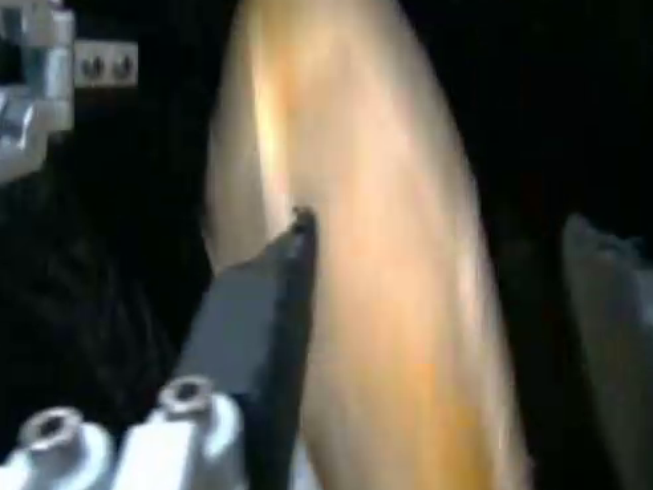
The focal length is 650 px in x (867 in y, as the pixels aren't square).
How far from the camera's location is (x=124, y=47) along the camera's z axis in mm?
215

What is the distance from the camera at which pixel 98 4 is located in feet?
0.70

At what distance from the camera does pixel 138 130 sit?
0.24 m

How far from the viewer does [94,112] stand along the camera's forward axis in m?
0.22

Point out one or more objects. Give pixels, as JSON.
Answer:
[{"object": "crumpled tan paper", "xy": [380, 322]}]

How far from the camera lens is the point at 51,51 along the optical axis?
17.3cm
